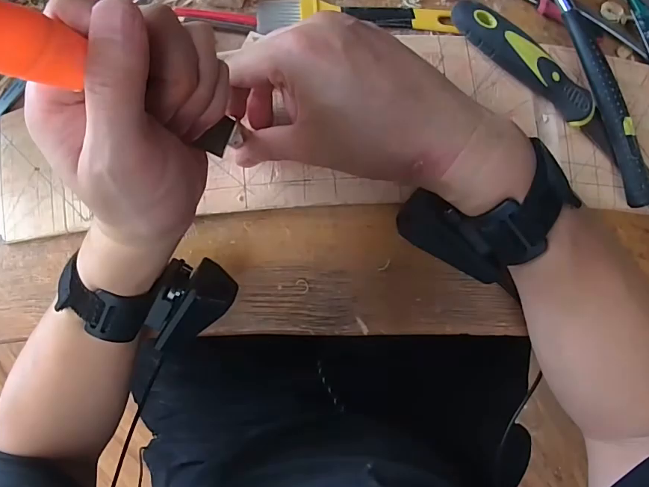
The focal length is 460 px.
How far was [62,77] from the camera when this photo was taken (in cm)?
12.7

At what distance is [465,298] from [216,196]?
0.588 ft

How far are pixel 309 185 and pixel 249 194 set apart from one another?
0.039 meters

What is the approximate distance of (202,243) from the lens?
31.1 cm

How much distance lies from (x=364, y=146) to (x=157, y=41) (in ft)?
0.332

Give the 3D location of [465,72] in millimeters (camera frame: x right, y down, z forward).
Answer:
(97, -116, 283)

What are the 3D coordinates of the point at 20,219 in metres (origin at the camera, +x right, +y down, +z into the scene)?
(-0.240, -0.030, 0.311)

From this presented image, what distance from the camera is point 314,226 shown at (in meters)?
0.306

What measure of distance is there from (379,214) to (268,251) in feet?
0.257

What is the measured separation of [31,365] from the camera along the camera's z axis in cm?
24.0

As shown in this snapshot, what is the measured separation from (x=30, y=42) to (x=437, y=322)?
27.6 centimetres

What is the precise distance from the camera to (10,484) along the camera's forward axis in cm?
21.9

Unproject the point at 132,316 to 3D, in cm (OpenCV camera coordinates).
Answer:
(-10.7, 3.9, 23.8)

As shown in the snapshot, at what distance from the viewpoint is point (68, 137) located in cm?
15.1

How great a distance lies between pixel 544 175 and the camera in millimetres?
206

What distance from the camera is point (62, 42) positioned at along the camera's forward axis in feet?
0.396

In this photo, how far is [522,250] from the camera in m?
0.215

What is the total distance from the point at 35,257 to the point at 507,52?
0.386 metres
